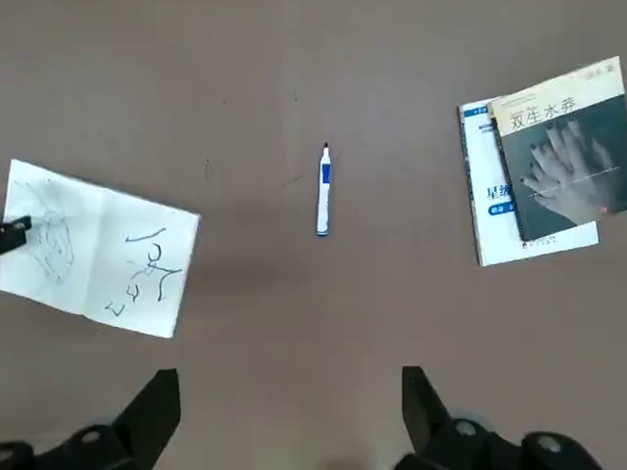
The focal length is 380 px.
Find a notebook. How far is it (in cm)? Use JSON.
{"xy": [99, 250], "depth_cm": 58.0}
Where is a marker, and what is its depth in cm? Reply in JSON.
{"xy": [322, 191], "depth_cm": 55.4}
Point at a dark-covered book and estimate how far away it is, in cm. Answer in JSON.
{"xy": [563, 162], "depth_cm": 52.3}
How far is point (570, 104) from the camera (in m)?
0.51
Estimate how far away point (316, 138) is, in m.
0.55
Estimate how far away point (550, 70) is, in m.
0.52
